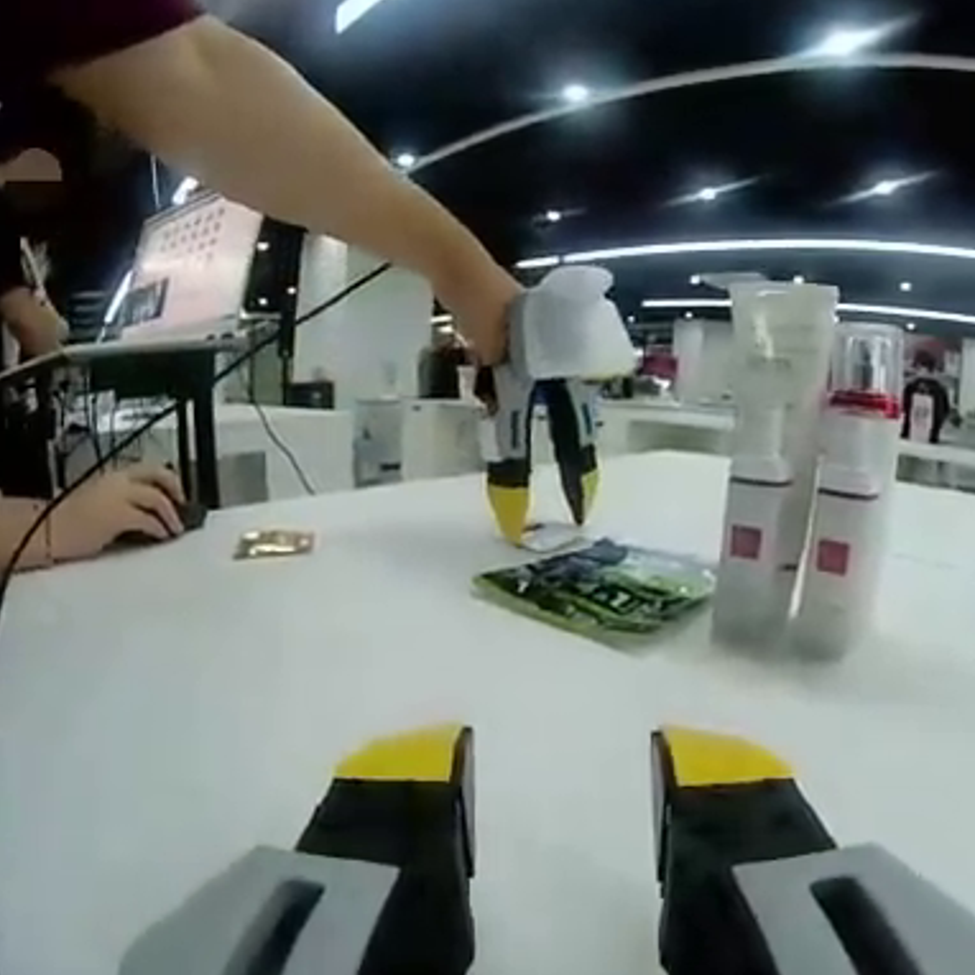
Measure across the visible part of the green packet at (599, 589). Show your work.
Actual span ≈ 12.5 cm
Opposite edges: (503, 569), (696, 610)
Span in the image = √((696 − 503)² + (610 − 569)²) = 197 px
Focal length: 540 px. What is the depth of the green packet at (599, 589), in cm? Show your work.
Distance = focal length × actual span / span in the image = 540 × 12.5 / 197 = 34.3 cm
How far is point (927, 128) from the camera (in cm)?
214.0
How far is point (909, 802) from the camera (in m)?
0.135
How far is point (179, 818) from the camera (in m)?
0.113
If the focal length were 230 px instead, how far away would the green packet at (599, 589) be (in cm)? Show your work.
Distance = focal length × actual span / span in the image = 230 × 12.5 / 197 = 14.6 cm
